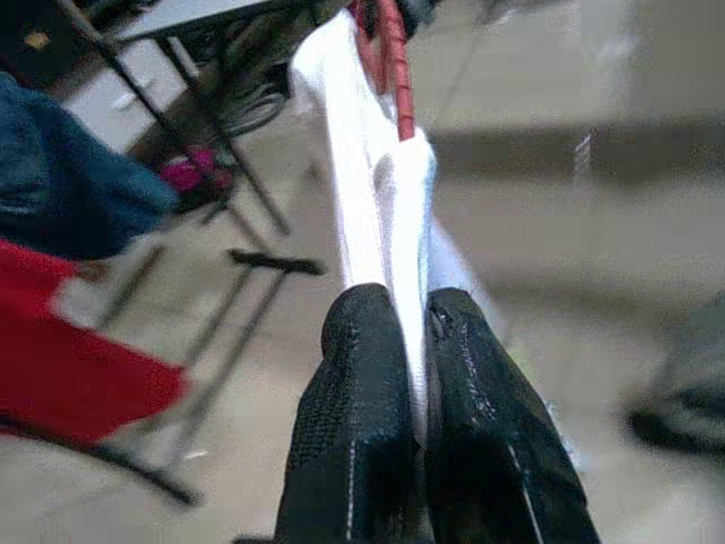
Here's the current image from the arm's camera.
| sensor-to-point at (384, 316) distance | 3.0 in. |
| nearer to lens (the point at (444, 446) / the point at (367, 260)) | The point at (444, 446). |
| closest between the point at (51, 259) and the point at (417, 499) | The point at (417, 499). |
